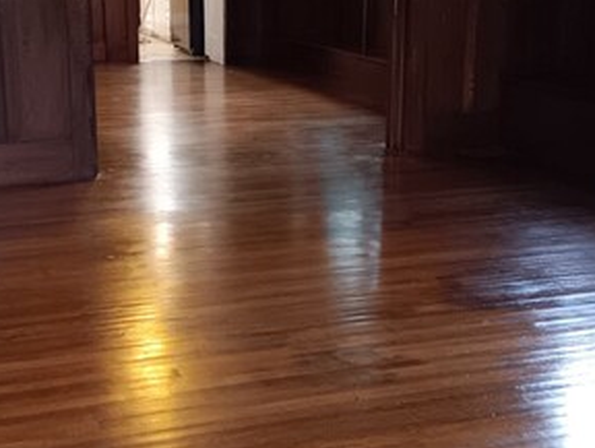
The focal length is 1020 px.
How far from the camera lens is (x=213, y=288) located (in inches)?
165

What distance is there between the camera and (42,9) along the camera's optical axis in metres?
5.71

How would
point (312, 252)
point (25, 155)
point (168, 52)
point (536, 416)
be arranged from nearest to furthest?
point (536, 416)
point (312, 252)
point (25, 155)
point (168, 52)

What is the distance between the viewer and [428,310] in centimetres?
399

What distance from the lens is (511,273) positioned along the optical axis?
4.44 m

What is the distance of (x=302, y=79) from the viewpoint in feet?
32.9

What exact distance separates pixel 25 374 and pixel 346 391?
1.06 metres

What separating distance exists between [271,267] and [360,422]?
1478mm

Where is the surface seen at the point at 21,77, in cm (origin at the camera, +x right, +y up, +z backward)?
(-160, 85, -577)

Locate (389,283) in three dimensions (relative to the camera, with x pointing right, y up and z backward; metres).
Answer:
(0.38, -0.25, -4.28)

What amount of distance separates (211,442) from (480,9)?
448cm

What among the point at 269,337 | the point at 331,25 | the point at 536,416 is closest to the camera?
the point at 536,416

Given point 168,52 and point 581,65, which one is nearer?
point 581,65

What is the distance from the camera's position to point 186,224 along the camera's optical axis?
510 centimetres

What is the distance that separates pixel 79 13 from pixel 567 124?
9.78ft

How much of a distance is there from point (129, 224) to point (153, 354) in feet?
5.52

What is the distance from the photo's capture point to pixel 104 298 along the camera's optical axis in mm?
4049

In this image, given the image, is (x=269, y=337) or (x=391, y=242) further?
(x=391, y=242)

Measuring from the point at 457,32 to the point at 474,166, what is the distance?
0.90m

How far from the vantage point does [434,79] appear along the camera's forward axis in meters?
6.69

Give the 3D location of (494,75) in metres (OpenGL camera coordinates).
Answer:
(1.30, 0.99, -6.81)

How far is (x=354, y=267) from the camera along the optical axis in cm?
448

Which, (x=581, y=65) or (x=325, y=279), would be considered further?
(x=581, y=65)
